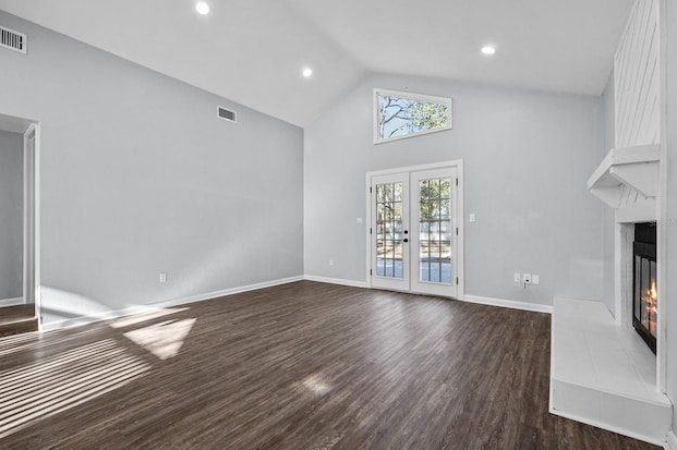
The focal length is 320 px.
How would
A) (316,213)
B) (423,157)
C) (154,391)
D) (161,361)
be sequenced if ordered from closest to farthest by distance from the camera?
1. (154,391)
2. (161,361)
3. (423,157)
4. (316,213)

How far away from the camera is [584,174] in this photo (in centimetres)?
395

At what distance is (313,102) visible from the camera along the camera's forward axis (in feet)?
20.4

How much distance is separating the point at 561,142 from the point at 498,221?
4.09 feet

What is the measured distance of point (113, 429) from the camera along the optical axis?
1.79 metres

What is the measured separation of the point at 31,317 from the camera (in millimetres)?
4061

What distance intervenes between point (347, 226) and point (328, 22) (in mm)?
3366

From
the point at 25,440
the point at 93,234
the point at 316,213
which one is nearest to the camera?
the point at 25,440

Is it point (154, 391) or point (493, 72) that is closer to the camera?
point (154, 391)

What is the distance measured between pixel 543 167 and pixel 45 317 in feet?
20.3

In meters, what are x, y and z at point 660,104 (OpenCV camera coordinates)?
(1.70, -0.64, 1.70)

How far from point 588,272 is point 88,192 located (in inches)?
241

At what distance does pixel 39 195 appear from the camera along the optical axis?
3.54 meters

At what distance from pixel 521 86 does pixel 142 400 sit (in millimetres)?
5155

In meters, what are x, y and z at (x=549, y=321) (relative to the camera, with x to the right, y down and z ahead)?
(2.43, 1.11, 3.72)

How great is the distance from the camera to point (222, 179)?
5392 millimetres

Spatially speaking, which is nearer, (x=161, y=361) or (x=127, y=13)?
(x=161, y=361)

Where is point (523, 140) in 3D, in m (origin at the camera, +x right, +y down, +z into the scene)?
(2.50, -1.15, 4.35)

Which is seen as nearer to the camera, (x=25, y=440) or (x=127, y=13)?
(x=25, y=440)

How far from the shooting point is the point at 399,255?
554 centimetres

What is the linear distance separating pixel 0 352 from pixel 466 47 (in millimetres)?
5501

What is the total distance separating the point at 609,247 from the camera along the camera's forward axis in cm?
346

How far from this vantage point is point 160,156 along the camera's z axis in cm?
458
